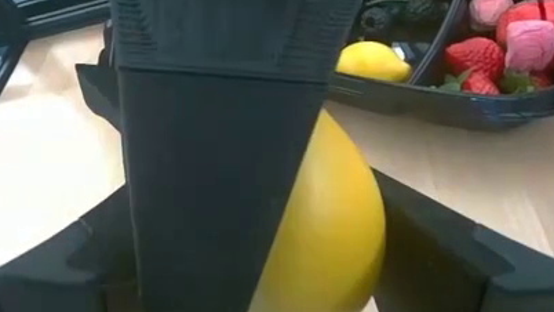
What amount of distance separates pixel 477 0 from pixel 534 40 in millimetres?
75

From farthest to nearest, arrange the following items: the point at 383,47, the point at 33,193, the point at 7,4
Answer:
the point at 7,4
the point at 33,193
the point at 383,47

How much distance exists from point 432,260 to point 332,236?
0.62 inches

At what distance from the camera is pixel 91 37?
48.7 centimetres

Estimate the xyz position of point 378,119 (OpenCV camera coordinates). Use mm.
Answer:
(71, -26, 329)

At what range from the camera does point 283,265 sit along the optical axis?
0.252 feet

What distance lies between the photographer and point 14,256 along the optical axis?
0.326 metres

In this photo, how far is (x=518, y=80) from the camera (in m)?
0.294

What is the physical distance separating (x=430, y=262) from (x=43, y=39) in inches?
22.03

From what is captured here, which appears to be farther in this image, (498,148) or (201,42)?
(498,148)

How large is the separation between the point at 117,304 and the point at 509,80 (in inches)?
11.55

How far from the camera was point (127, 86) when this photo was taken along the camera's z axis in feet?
0.160

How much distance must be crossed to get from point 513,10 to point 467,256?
28.9 cm

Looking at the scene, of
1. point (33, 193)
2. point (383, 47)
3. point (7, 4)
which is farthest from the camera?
point (7, 4)

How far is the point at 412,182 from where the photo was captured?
11.51 inches

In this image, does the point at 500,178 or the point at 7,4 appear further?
the point at 7,4

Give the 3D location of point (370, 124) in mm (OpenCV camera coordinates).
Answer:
(64, -22, 327)

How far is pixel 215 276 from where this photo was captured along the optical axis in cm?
6.3

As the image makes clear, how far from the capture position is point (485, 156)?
0.960ft

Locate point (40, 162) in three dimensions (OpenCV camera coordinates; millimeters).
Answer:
(-214, 6, 382)

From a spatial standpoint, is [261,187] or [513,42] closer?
[261,187]

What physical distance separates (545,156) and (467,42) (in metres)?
0.087

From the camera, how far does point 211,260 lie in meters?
0.061
